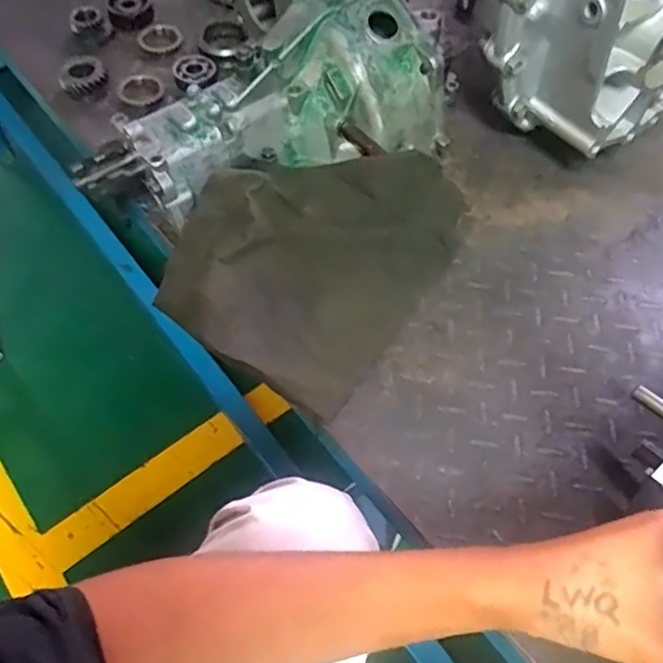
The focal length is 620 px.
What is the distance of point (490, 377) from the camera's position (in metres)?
0.559

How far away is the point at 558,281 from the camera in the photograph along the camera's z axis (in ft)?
2.023

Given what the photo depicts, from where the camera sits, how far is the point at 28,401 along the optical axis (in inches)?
52.07

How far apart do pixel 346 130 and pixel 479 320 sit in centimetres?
23.9

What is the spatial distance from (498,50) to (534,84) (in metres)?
0.067

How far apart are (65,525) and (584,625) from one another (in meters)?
1.060

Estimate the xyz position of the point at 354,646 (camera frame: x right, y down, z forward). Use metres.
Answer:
(0.013, 0.175, 0.340)

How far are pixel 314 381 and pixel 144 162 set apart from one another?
27.8cm

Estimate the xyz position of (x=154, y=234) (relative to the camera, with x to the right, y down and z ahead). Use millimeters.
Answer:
(-204, -112, 721)

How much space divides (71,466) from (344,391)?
0.918 m

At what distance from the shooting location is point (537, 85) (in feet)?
2.134

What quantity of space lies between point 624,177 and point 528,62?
0.180 metres

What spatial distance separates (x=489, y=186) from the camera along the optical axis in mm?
688

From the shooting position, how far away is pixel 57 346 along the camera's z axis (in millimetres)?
1415

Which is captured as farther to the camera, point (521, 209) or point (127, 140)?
point (521, 209)

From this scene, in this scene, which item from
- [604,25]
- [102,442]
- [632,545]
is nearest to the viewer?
[632,545]

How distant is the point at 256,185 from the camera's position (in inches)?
24.19

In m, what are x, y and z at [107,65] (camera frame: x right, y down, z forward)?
(-0.277, -0.328, 0.776)

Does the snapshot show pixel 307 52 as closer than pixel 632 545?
No

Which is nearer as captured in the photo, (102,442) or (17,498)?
(17,498)

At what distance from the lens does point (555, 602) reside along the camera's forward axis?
12.01 inches

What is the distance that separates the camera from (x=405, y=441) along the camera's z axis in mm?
524

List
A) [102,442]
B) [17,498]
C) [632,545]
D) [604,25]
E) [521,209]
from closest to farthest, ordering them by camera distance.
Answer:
1. [632,545]
2. [604,25]
3. [521,209]
4. [17,498]
5. [102,442]
